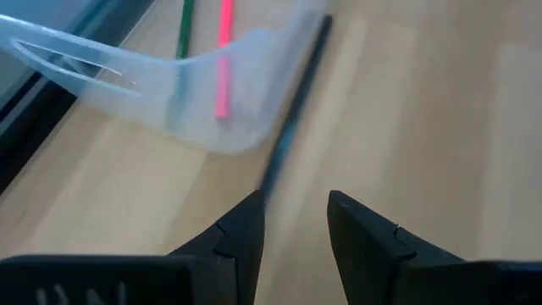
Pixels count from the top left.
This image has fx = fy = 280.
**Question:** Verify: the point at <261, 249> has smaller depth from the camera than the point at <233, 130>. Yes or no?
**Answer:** Yes

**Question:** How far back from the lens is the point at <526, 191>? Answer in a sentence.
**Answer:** The distance from the camera to the point at <526, 191> is 14 centimeters.

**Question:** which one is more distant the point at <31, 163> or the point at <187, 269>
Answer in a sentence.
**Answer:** Of the point at <31, 163> and the point at <187, 269>, the more distant from the viewpoint is the point at <31, 163>.

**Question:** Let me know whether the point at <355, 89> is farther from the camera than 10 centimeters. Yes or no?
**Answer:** Yes

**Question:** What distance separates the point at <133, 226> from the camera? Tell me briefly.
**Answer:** The point at <133, 226> sits 14 centimeters from the camera.

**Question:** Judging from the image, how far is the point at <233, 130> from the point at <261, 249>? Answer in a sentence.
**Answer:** Measured point to point, the point at <233, 130> and the point at <261, 249> are 9 centimeters apart.

